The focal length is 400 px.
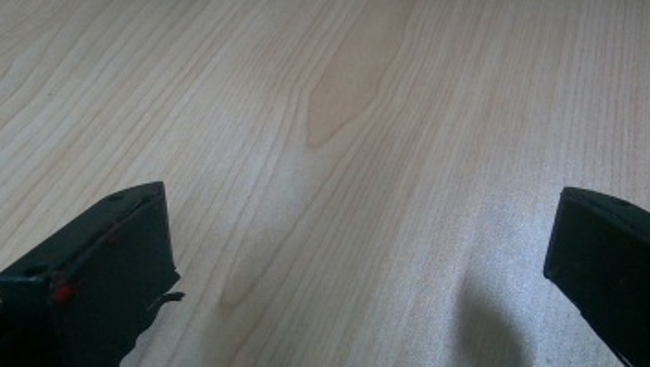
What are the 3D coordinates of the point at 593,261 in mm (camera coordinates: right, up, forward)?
(52, -15, 77)

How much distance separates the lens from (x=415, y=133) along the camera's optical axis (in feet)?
0.456

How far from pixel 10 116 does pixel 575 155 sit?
0.662 ft

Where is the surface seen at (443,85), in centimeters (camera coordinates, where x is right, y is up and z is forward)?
(4.5, 3.7, 15.0)

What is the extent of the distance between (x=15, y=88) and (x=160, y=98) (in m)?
0.059

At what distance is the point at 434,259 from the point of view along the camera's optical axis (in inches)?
4.53

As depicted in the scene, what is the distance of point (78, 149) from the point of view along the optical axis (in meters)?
0.138

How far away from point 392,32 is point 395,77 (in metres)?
0.027

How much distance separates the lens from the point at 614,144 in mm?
135

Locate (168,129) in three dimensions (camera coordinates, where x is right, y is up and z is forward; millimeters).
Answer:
(-56, 19, 141)

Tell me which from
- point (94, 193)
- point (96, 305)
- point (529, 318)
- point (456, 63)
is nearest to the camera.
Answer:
point (96, 305)

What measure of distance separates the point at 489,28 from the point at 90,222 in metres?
0.163

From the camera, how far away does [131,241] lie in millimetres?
74

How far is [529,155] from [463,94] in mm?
32

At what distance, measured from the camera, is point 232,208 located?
12.5 centimetres

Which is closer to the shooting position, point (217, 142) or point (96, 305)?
point (96, 305)

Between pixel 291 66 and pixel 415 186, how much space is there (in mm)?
69

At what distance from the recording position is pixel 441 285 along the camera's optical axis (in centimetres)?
11.1

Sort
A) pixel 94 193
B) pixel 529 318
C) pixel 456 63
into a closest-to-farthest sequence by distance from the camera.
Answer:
pixel 529 318
pixel 94 193
pixel 456 63

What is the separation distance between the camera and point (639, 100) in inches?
5.72

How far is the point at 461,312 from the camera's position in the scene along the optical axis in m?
0.107

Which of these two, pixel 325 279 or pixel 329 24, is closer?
pixel 325 279

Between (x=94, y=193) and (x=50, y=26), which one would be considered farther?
(x=50, y=26)
